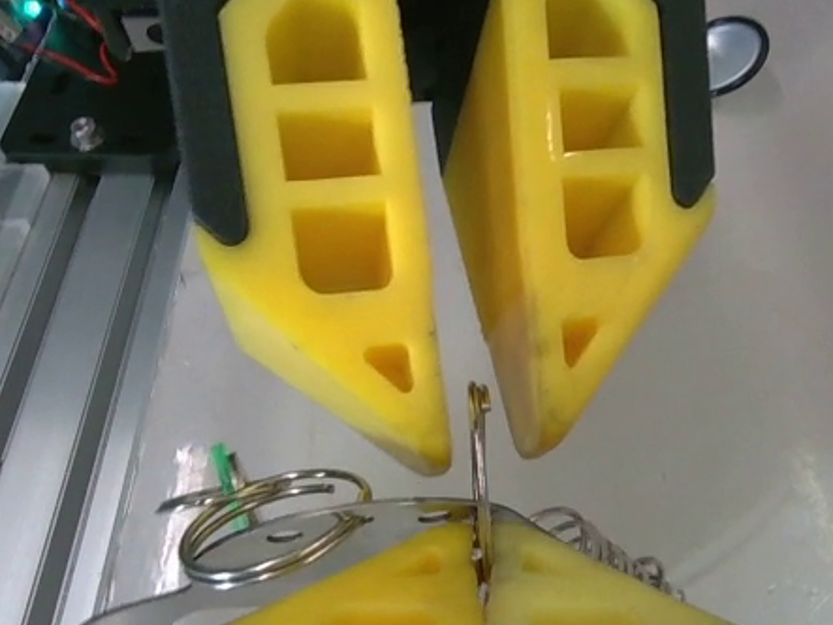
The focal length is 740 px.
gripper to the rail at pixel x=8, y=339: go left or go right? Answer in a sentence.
Horizontally, the rail at pixel x=8, y=339 is offset from the gripper to the left.
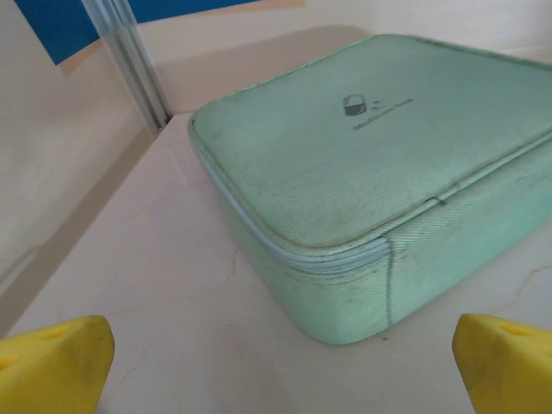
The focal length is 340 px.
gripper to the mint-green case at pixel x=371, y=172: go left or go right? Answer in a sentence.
Horizontally, the mint-green case at pixel x=371, y=172 is offset from the gripper to the right.
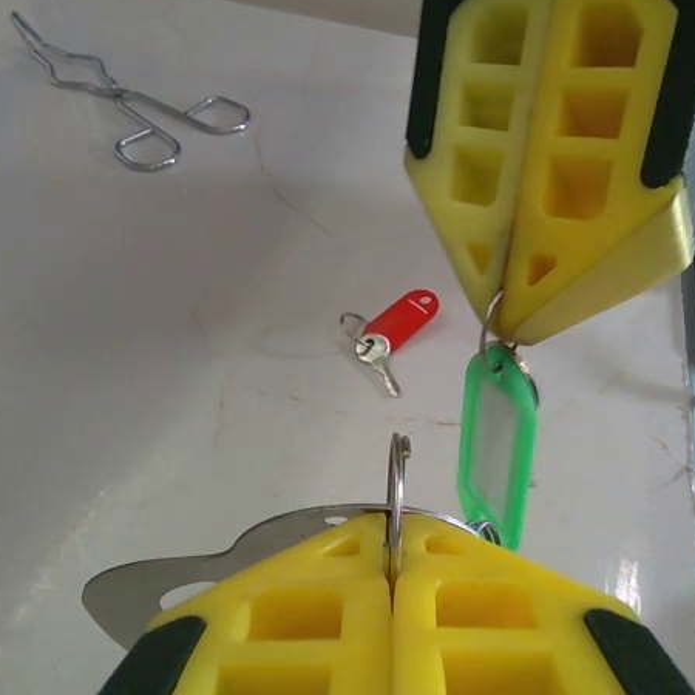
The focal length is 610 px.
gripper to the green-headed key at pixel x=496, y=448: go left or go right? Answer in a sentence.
Horizontally, the green-headed key at pixel x=496, y=448 is offset from the gripper to the right.
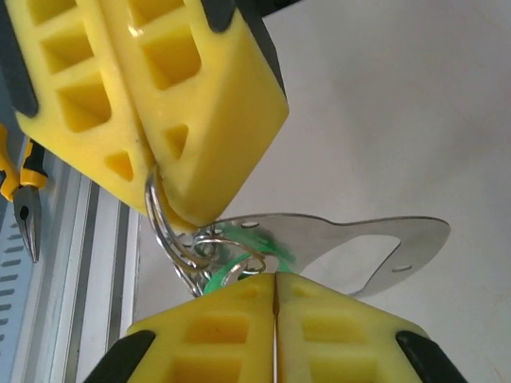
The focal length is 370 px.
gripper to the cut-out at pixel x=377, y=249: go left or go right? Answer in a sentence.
Horizontally, the cut-out at pixel x=377, y=249 is offset from the gripper to the right.
